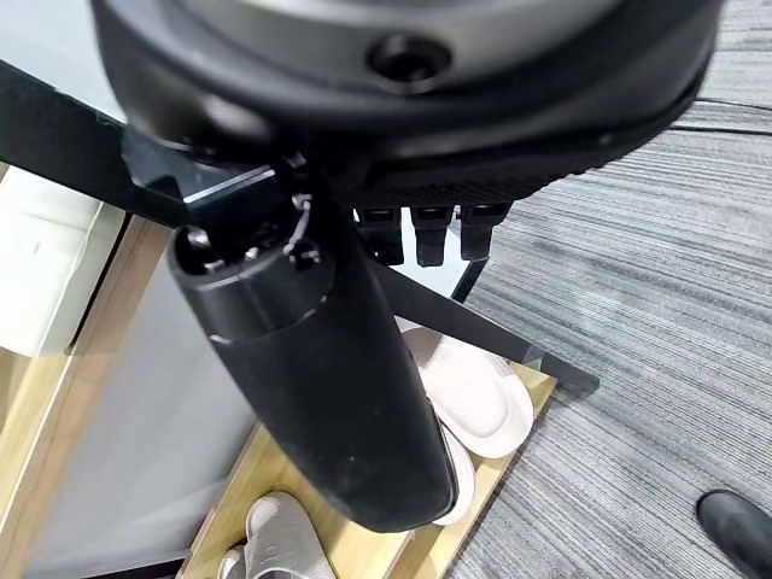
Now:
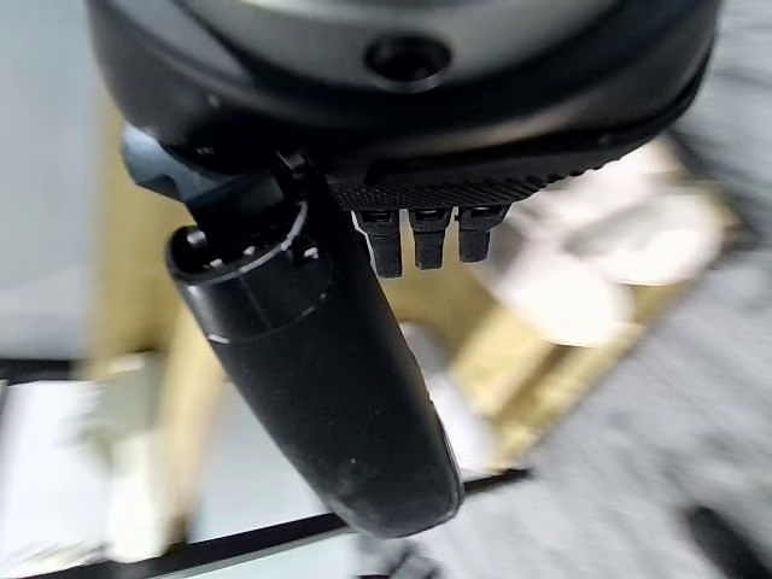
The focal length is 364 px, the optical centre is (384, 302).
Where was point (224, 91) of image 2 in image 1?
on the gripper
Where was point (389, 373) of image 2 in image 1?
on the gripper
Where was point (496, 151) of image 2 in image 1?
on the gripper
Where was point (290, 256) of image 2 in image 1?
on the gripper
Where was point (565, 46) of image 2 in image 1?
on the gripper
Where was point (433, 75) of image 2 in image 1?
on the gripper
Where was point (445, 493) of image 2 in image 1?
on the gripper
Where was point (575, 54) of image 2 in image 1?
on the gripper
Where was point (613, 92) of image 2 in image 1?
on the gripper
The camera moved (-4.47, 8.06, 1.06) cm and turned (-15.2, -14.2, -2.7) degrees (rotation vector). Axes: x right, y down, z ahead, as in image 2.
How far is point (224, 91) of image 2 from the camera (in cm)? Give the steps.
Match in image 1: it moves with the camera, so can't triangulate
Estimated depth ≈ 4.3 cm
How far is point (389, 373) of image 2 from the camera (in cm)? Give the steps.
Match in image 1: it moves with the camera, so can't triangulate
Estimated depth ≈ 6.6 cm
